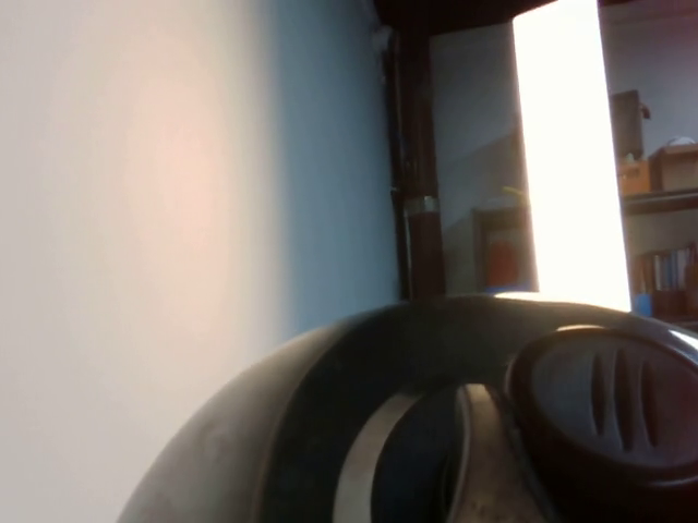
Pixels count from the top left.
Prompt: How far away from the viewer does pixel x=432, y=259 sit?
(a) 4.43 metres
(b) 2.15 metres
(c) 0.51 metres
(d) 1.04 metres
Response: (b) 2.15 metres

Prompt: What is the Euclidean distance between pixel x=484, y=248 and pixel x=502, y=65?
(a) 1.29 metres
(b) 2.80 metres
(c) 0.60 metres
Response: (c) 0.60 metres

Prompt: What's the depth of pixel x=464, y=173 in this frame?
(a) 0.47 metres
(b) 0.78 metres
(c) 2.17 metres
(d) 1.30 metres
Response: (c) 2.17 metres

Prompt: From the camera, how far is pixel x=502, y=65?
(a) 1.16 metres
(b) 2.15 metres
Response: (b) 2.15 metres

